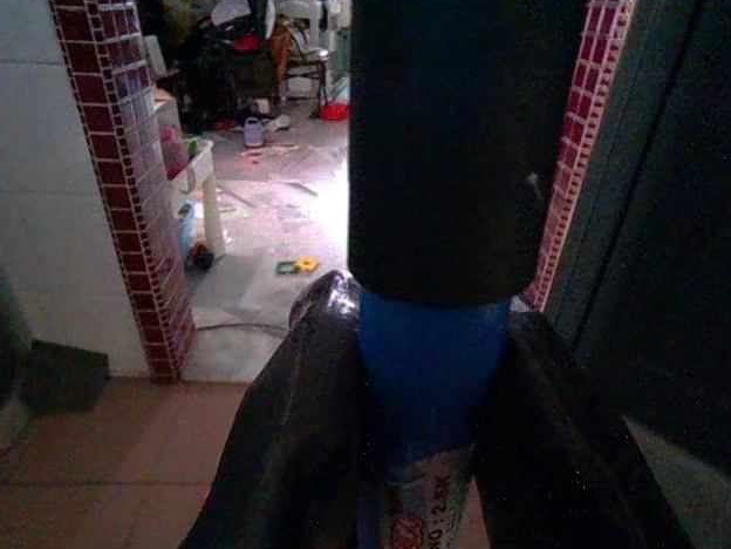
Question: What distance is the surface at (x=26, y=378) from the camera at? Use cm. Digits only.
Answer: 107.1

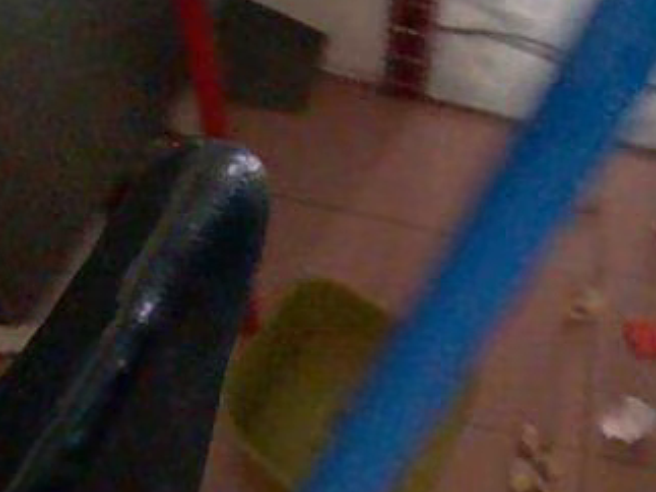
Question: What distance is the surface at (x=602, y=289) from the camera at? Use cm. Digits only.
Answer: 108.6

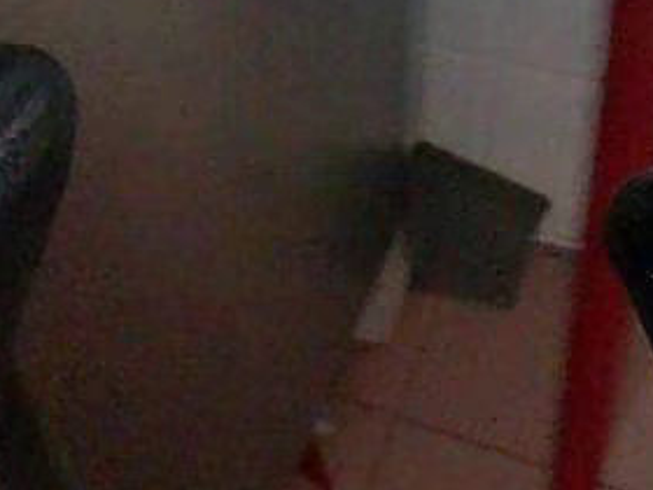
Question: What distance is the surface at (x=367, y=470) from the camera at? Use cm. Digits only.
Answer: 98.8

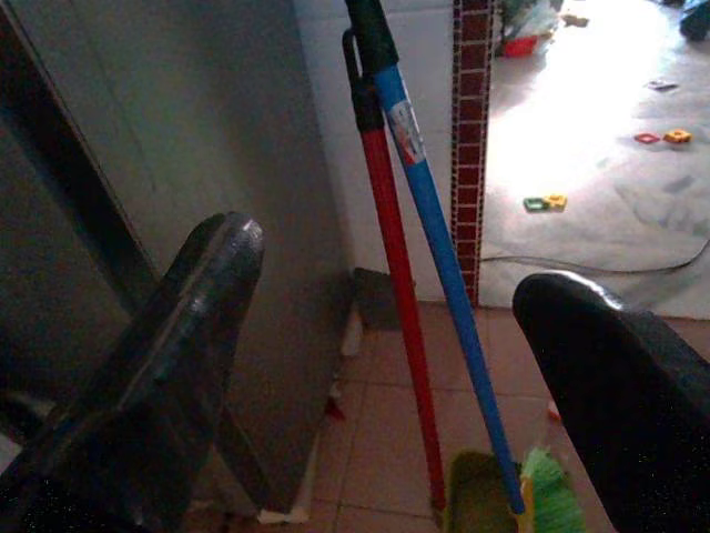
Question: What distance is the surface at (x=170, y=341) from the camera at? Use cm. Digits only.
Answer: 6.5

